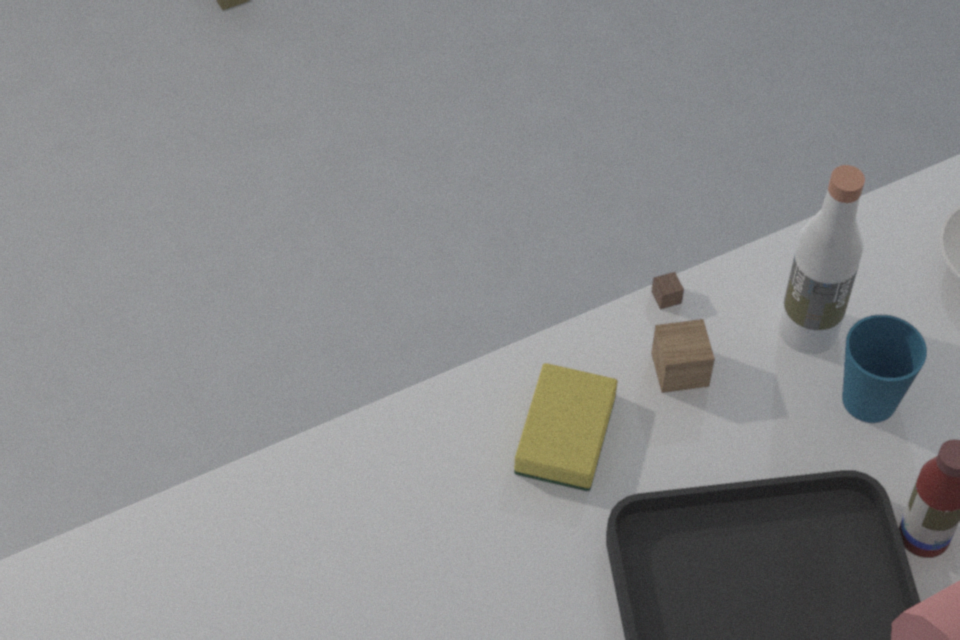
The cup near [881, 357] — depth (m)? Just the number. 1.86
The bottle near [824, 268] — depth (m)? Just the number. 1.79
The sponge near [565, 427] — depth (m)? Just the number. 1.82
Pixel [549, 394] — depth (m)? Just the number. 1.84
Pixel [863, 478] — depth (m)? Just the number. 1.79
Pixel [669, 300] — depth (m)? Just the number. 1.92
